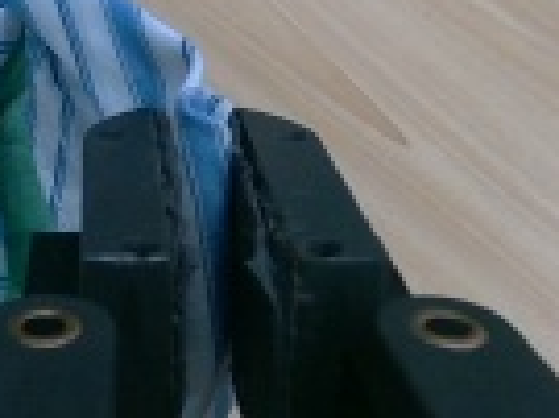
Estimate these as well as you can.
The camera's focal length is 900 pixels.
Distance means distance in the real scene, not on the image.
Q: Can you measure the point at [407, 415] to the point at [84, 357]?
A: Around 23 millimetres, point to point.
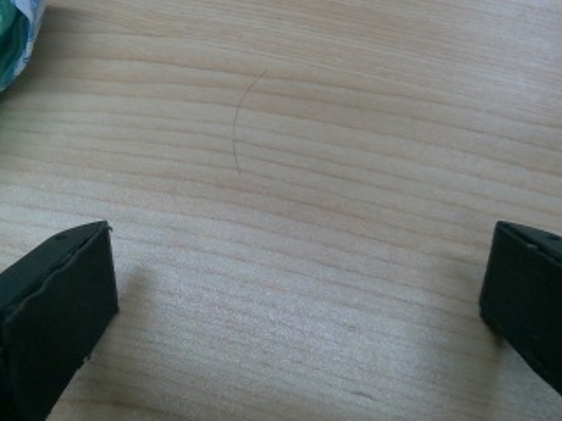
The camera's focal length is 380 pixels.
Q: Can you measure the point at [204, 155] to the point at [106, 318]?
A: Around 54 millimetres, point to point.
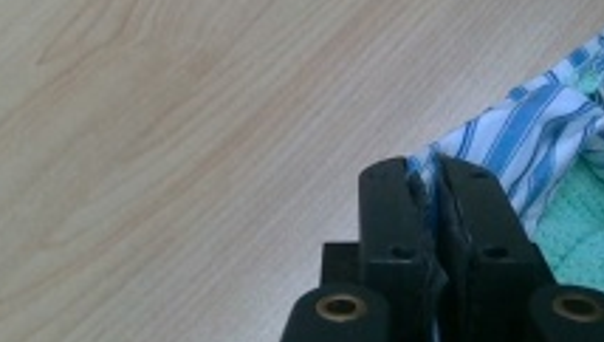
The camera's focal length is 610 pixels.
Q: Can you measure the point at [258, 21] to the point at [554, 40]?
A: Around 96 millimetres, point to point.
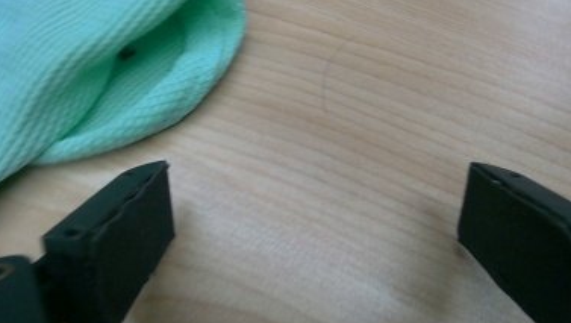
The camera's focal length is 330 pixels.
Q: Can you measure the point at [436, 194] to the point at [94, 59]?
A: Around 116 millimetres, point to point.
